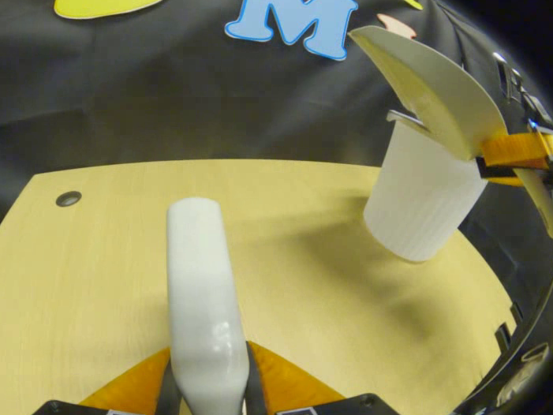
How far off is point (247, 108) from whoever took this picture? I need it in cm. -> Close to 64 cm.
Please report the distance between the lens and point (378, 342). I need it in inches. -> 12 in.
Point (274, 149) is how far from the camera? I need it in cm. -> That's 73 cm.
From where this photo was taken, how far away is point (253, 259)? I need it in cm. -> 37 cm from the camera.
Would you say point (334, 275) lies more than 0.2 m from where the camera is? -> yes
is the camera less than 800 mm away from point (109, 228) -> yes
